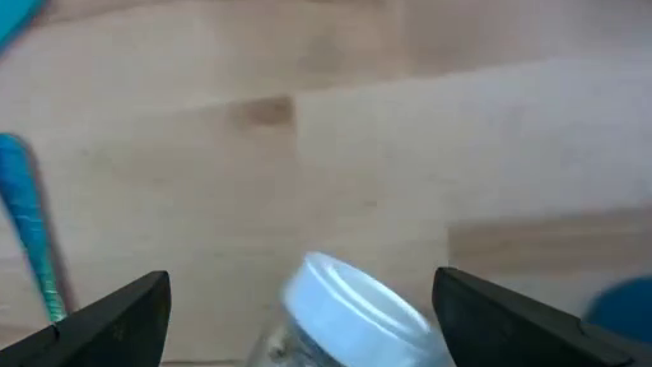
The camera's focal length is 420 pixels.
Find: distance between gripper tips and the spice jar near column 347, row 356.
18mm
